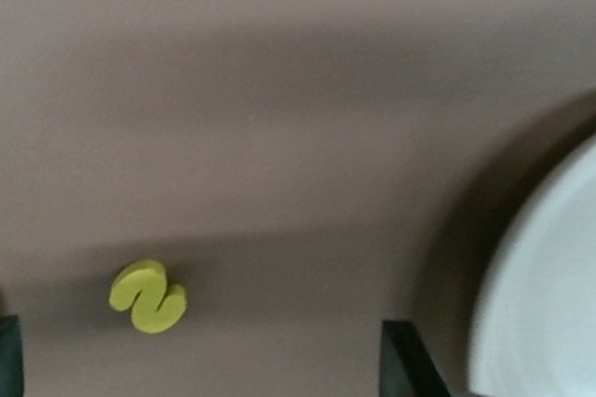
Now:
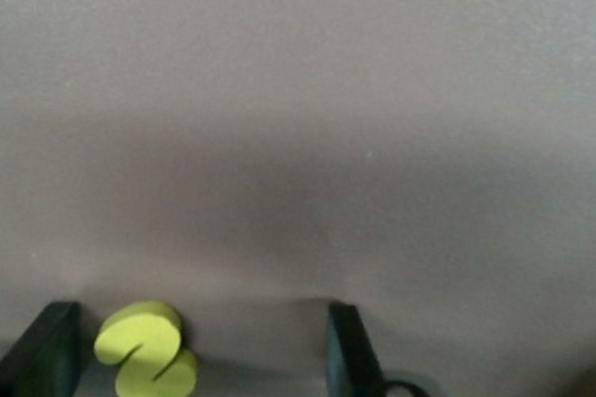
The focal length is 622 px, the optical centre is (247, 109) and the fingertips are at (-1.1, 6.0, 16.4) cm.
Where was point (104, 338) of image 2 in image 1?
[115, 293]
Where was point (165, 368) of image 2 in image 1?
[162, 301]
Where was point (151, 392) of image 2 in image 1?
[157, 319]
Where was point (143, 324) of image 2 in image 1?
[137, 277]
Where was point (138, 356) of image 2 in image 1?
[141, 298]
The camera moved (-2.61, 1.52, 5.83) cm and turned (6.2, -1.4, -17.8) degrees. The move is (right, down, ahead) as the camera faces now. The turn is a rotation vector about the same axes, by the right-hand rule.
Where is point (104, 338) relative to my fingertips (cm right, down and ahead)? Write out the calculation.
Same point in image 1: (115, 293)
Lens distortion: small
Corrected for the turn = (115, 293) rotated by (-6.2, 1.4, 17.8) degrees = (64, 317)
Shift in x = 64 - 104 = -40 px
Pixels from centre = 64 - 247 = -183 px
Depth = (focal length · move right - pixels from centre · move ahead) / shift = (622 · (-2.61) - (-183) · 5.83) / (-40) = (-1623.42 - (-1066.89)) / (-40) = -556.53 / (-40) = 13.9 cm
Right of the camera = (x - centre x) · depth / focal length = (104 - 247) · 13.9 / 622 = -3.2 cm
Down from the camera = (y - centre y) · depth / focal length = (338 - 109) · 13.9 / 622 = 5.1 cm
From the fingertips = (right, down, depth) - fingertips = (-3.2, 5.1, 13.9) - (-1.1, 6.0, 16.4) = (-2.1, -0.9, -2.5) cm
If I closed now, would that point be between the fingertips? maybe
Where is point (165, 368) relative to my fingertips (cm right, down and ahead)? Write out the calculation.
Same point in image 1: (162, 301)
Lens distortion: small
Corrected for the turn = (162, 301) rotated by (-6.2, 1.4, 17.8) degrees = (107, 341)
Shift in x = 107 - 165 = -58 px
Pixels from centre = 107 - 247 = -140 px
Depth = (focal length · move right - pixels from centre · move ahead) / shift = (622 · (-2.61) - (-140) · 5.83) / (-58) = (-1623.42 - (-816.2)) / (-58) = -807.22 / (-58) = 13.9 cm
Right of the camera = (x - centre x) · depth / focal length = (165 - 247) · 13.9 / 622 = -1.8 cm
Down from the camera = (y - centre y) · depth / focal length = (368 - 109) · 13.9 / 622 = 5.8 cm
From the fingertips = (right, down, depth) - fingertips = (-1.8, 5.8, 13.9) - (-1.1, 6.0, 16.4) = (-0.7, -0.2, -2.5) cm
If I closed now, would that point be between the fingertips? yes
